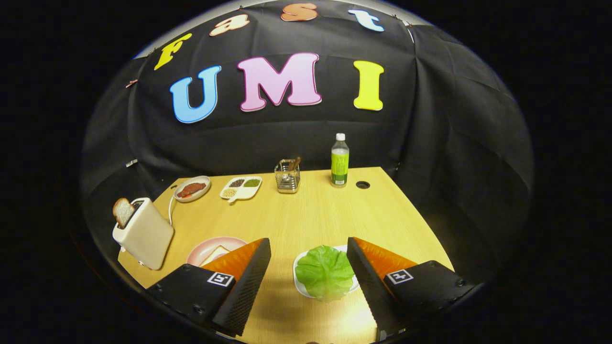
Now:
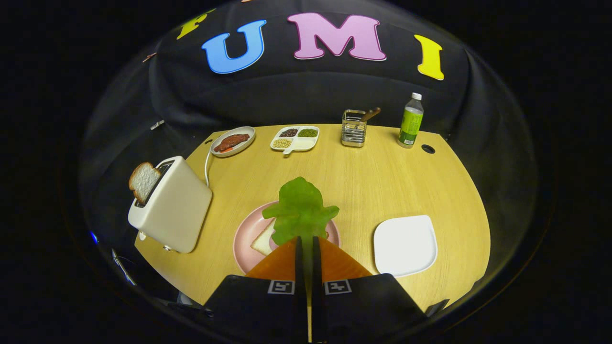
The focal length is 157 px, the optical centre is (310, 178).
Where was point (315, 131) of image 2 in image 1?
[258, 180]
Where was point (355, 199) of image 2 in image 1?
[280, 238]
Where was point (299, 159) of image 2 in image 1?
[240, 207]
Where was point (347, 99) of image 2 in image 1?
[287, 147]
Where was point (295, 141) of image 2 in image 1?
[240, 191]
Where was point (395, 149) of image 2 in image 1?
[326, 190]
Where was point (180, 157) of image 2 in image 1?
[148, 199]
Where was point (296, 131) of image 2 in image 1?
[243, 181]
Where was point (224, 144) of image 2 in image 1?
[185, 190]
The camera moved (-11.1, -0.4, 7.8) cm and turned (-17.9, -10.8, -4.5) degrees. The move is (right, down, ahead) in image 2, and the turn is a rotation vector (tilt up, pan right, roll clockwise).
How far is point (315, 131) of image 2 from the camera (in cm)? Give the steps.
Match in image 1: (258, 180)
Lens distortion: too large to triangulate
Depth ≈ 54.2 cm
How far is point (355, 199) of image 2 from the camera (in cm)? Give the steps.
Match in image 1: (280, 238)
Lens distortion: too large to triangulate
Depth ≈ 33.5 cm
